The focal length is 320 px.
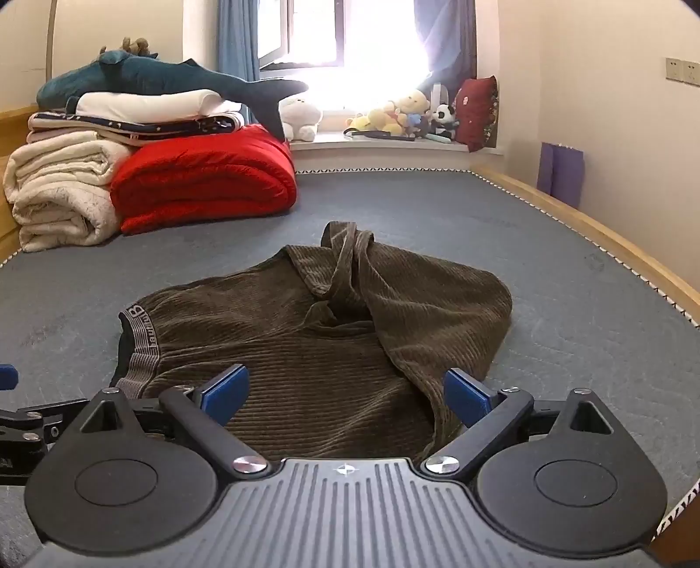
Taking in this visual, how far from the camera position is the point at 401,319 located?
1.279ft

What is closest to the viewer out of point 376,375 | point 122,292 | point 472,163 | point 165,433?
point 165,433

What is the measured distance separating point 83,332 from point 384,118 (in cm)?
158.2

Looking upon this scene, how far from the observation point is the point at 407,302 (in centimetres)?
41.6

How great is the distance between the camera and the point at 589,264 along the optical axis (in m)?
0.664

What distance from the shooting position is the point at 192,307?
17.93 inches

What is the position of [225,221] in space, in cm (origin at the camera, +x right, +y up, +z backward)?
(-30.3, 21.2, -82.3)

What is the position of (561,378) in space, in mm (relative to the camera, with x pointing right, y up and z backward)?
(302, -105, -368)

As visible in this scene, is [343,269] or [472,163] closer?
[343,269]

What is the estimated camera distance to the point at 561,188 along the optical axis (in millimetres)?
1163

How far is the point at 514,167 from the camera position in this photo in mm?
1472

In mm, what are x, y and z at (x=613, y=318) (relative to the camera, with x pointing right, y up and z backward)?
(528, -32, -477)

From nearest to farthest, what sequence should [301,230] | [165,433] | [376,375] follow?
[165,433] → [376,375] → [301,230]

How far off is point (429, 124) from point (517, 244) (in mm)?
1141

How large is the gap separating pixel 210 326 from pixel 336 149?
3.935ft

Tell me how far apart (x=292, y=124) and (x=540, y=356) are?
54.40 inches

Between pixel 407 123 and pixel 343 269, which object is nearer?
pixel 343 269

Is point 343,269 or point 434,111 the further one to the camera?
point 434,111

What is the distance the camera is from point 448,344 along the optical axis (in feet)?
1.187

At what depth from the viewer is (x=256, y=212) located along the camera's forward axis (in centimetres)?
85.6

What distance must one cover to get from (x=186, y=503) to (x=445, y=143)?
169.9 cm

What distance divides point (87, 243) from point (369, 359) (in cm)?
90.5

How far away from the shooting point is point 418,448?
272 mm
